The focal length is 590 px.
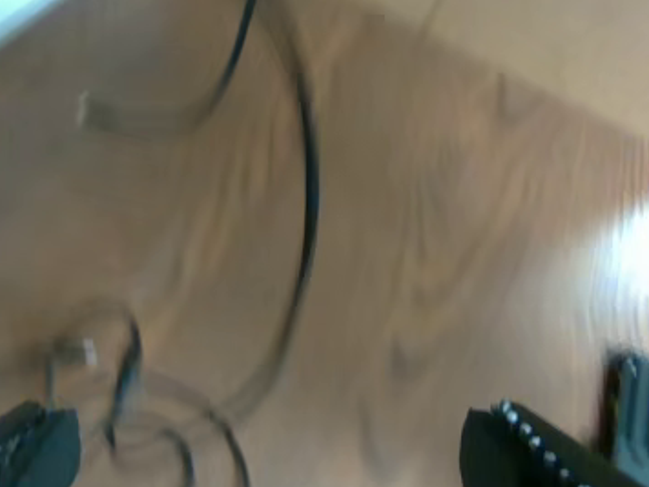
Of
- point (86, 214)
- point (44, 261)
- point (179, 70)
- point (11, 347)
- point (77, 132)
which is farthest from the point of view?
point (179, 70)

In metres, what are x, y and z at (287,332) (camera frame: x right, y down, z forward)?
(-0.035, 0.080, 0.538)

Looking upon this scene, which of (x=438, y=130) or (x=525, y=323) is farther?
(x=438, y=130)

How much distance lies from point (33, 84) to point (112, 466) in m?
0.413

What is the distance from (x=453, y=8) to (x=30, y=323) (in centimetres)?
64.9

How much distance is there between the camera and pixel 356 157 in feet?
2.213

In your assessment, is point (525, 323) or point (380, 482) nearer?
point (380, 482)

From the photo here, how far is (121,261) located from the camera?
0.530 metres

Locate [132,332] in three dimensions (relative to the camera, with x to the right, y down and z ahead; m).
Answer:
(-0.166, 0.077, 0.498)

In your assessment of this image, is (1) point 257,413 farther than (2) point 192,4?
No

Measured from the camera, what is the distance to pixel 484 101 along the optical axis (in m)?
0.788

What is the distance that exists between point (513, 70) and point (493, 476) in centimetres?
81.5

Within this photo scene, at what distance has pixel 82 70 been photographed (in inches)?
25.26

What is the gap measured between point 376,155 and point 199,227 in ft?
0.751

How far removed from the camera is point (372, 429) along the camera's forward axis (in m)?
0.512

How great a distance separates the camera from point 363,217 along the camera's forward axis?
0.632 metres

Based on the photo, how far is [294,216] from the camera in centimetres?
60.9

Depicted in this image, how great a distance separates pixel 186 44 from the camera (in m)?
0.706

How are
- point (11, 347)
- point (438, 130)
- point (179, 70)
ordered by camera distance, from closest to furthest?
point (11, 347), point (179, 70), point (438, 130)

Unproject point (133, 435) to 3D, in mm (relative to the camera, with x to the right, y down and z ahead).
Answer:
(-150, 150, 455)

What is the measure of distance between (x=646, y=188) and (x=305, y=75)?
1.479 ft

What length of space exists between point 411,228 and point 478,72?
30.5cm

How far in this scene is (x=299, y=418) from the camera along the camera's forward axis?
0.499m
